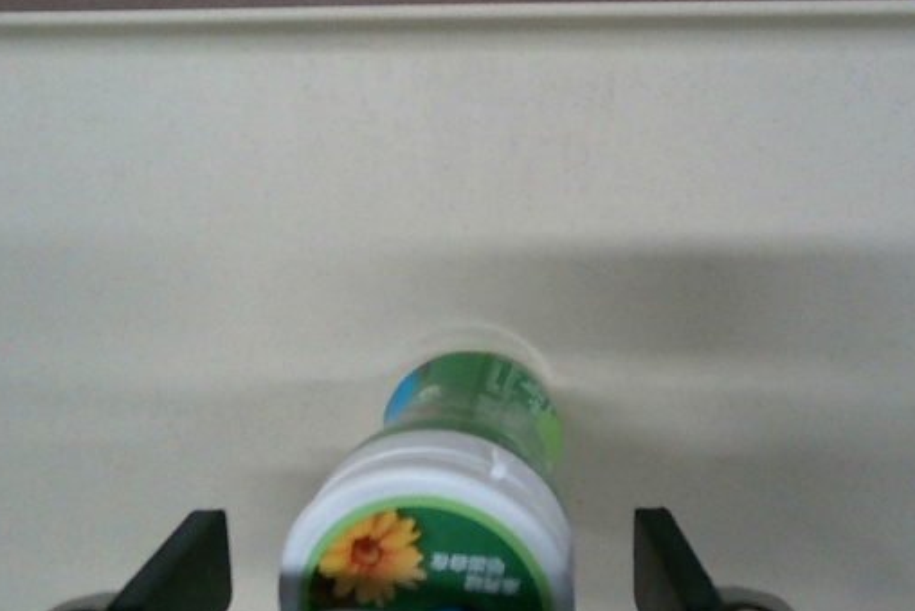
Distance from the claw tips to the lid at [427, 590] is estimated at 0.04 m.
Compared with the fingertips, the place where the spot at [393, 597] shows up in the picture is lower.
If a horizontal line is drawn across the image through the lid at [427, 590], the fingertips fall above it.
